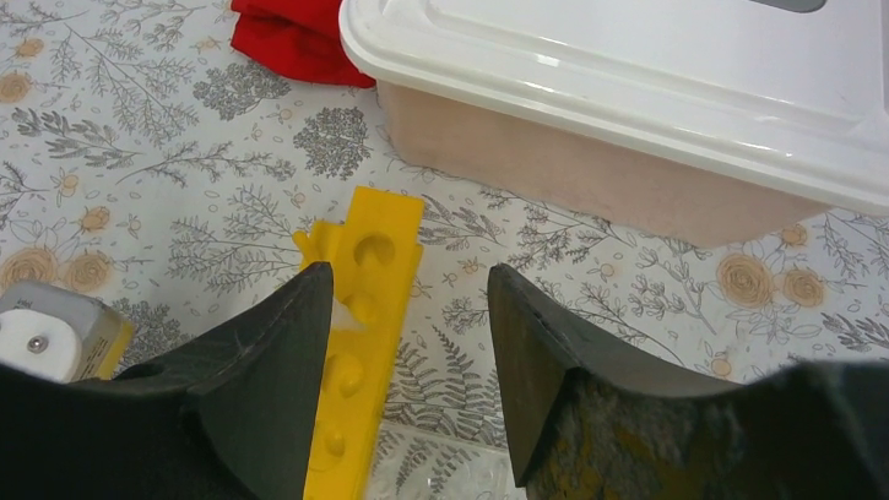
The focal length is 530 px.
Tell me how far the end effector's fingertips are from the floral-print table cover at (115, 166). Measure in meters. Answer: 0.332 m.
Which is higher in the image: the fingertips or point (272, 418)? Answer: The fingertips.
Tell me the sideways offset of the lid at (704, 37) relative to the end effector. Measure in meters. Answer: 0.141 m right.
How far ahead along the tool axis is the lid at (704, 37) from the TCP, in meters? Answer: 0.145 m.
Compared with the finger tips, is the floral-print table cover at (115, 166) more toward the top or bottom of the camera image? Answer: Top.
